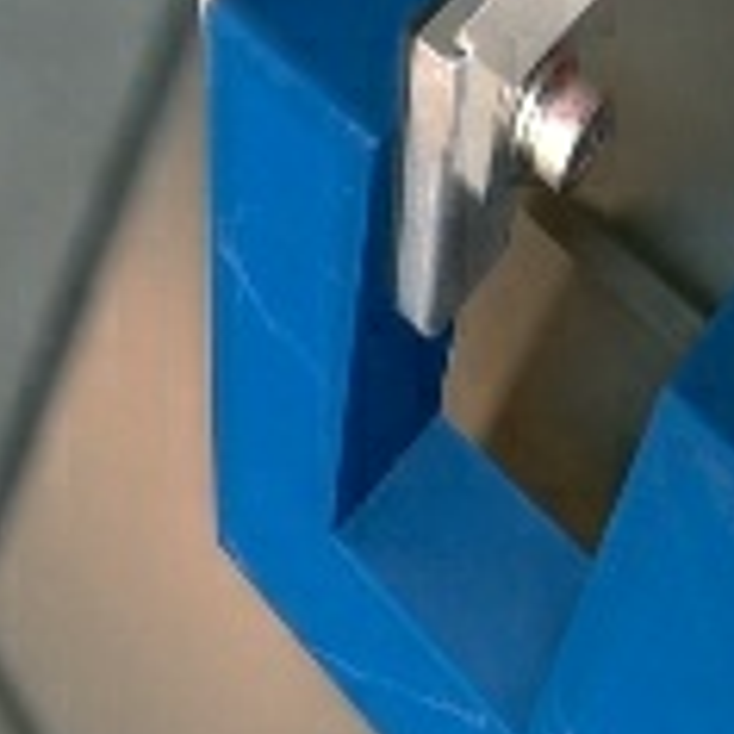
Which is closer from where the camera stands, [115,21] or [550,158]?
[550,158]

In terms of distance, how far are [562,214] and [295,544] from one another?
0.080 m

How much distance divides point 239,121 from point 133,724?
23.4 centimetres

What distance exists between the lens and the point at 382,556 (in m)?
0.161

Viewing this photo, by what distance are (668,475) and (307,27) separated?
2.38 inches

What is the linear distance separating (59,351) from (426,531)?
0.221 meters

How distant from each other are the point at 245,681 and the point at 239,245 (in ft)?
0.595

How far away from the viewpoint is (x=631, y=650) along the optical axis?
0.395ft

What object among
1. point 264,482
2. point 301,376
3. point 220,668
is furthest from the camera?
point 220,668

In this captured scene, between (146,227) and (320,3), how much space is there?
0.693 feet

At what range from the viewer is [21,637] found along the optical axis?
0.356 meters

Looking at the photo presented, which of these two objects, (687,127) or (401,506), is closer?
(401,506)

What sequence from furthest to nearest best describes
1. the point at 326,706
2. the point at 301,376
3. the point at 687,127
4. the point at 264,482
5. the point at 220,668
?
the point at 220,668 → the point at 326,706 → the point at 687,127 → the point at 264,482 → the point at 301,376

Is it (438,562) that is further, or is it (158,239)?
(158,239)

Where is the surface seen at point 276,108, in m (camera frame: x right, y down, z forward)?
(-0.012, -0.025, 0.126)

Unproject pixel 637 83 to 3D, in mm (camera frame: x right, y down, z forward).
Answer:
(66, -52, 245)

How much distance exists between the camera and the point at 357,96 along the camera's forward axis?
11.9 centimetres

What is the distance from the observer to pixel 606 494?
0.239 m

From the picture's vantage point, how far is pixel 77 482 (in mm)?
341

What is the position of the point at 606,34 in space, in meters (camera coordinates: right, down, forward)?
(0.060, -0.063, 0.249)

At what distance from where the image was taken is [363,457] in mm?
157

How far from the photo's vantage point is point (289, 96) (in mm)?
123

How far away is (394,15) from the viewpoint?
127 millimetres
